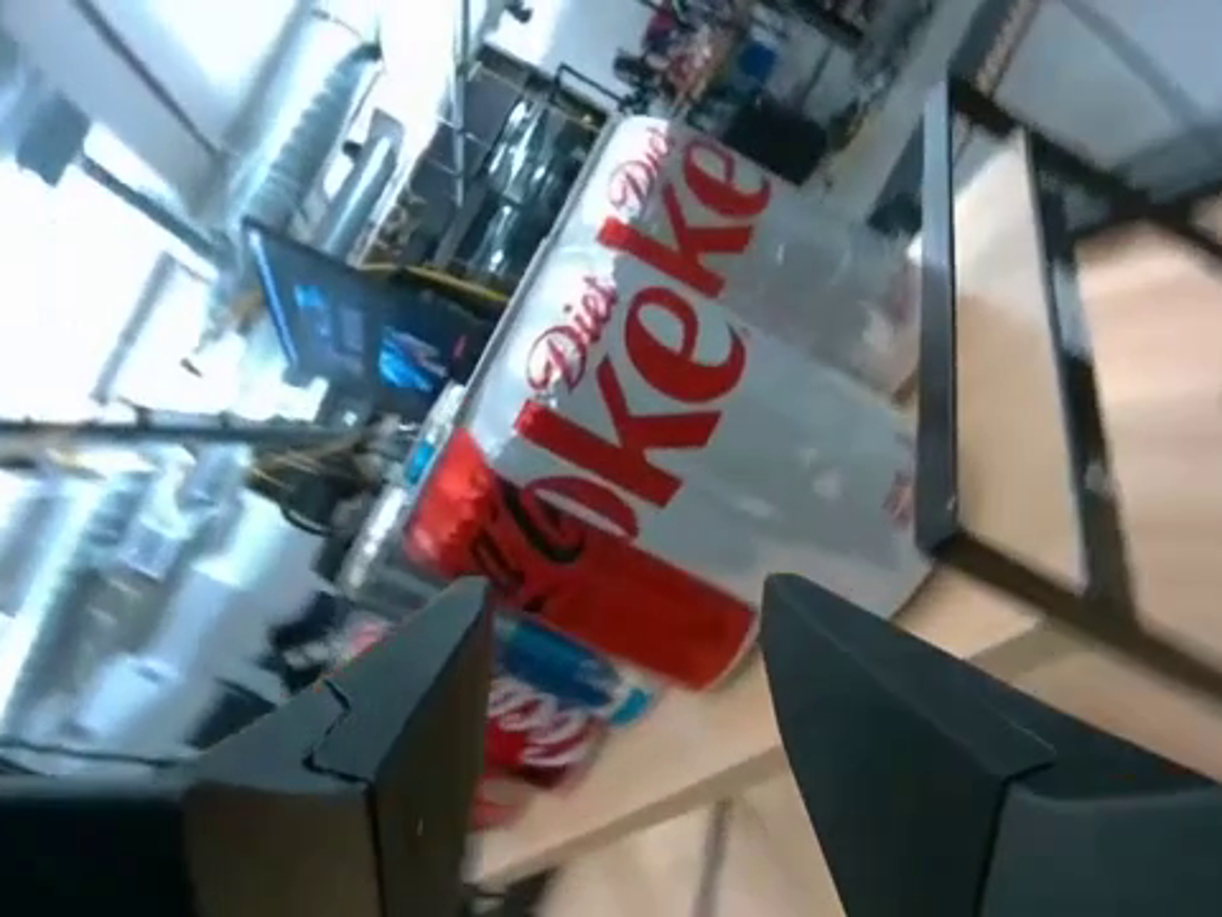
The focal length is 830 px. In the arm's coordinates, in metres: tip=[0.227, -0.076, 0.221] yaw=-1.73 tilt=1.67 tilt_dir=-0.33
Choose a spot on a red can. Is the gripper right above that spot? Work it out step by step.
Red can: pixel (546, 734)
Where the gripper would land: right of the image
Offset right in the image ~ -0.129 m
Offset up in the image ~ 0.237 m
Image right, in the arm's axes = (cos(yaw), sin(yaw)) = (cos(-1.73), sin(-1.73)) = (-0.159, -0.987)
Image up, in the arm's axes = (-sin(yaw), cos(yaw)) = (0.987, -0.159)
Move = offset right * image right + offset up * image up = -0.129 * (-0.159, -0.987) + 0.237 * (0.987, -0.159) = (0.254, 0.090) m
Target = tip + move = (0.227, -0.076) + (0.254, 0.090) = (0.481, 0.014) m
Length of the move = sqrt(0.254**2 + 0.090**2) = 0.269 m
Lined up (within 0.02 m)? 0.269 >= 0.02, so no
